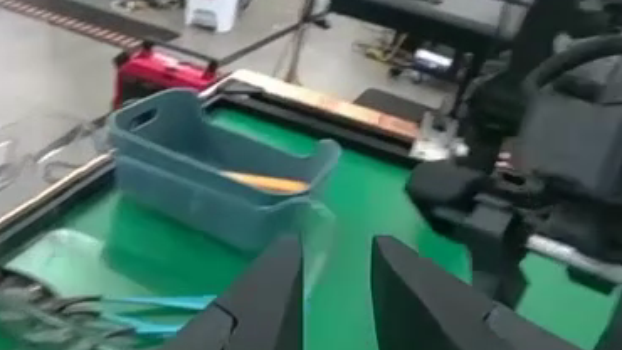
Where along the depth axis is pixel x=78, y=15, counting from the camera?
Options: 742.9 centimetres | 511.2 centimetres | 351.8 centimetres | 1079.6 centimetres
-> 351.8 centimetres
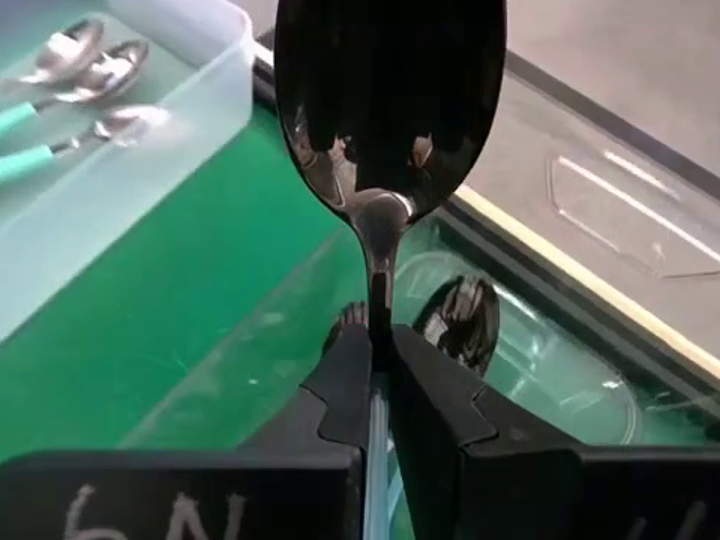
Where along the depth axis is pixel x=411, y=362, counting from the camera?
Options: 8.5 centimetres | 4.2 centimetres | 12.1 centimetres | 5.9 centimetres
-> 8.5 centimetres
